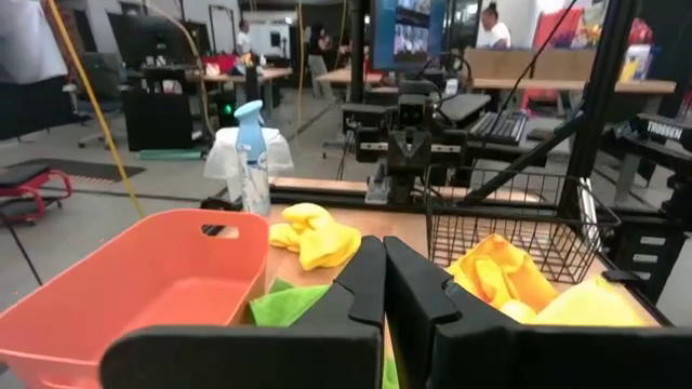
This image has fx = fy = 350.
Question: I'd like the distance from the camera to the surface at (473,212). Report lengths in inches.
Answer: 31.2 inches.

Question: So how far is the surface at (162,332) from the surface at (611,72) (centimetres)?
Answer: 84.3 centimetres.

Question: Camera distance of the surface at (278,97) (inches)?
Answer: 241.2 inches.

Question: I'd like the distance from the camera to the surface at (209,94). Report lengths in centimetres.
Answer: 540.1 centimetres.

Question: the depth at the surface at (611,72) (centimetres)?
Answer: 65.4 centimetres.

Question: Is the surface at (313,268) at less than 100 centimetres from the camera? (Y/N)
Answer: Y.

